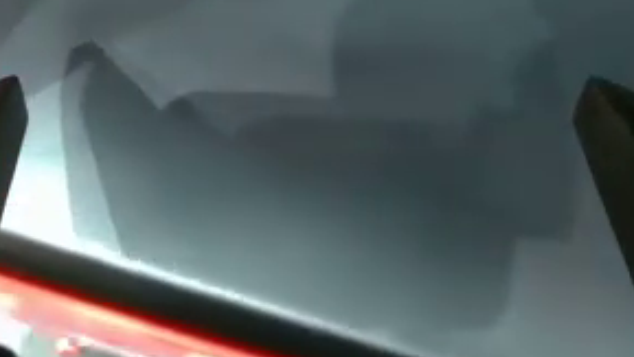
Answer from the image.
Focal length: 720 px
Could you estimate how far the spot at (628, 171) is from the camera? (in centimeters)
11.4 centimeters
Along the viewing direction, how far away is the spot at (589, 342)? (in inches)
6.3 inches
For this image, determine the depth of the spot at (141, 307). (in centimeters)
15.2 centimeters
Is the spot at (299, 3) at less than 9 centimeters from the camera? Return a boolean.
false
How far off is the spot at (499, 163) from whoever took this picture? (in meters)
0.155 meters
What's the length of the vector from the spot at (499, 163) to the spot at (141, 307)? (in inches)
3.2 inches
